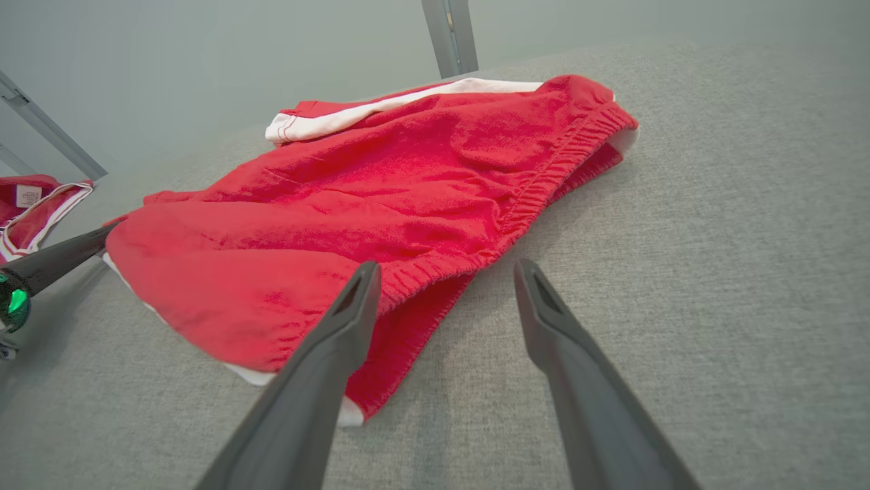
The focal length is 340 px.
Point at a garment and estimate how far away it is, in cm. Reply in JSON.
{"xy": [380, 205], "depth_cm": 19.6}
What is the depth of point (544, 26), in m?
0.572
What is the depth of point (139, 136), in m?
0.794
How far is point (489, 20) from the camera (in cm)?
57.5
